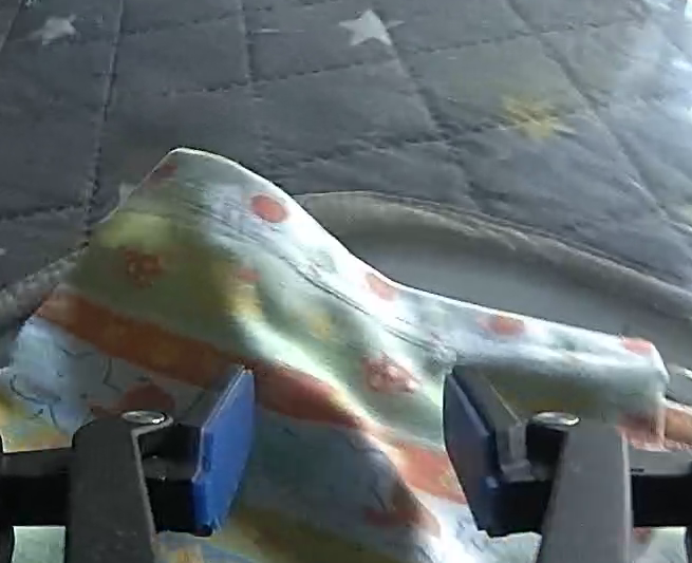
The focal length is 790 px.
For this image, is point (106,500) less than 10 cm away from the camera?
Yes.
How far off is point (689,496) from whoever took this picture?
Its depth is about 8.6 cm.
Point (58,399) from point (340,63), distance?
Best guess: 16.5 cm.
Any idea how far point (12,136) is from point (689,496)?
roughly 25.9 cm
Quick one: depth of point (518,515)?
It's 9.6 cm away.
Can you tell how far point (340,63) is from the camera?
Somewhere near 28.8 cm.
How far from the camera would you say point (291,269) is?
The depth is 20.3 cm.
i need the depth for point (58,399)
Somewhere near 19.0 cm.
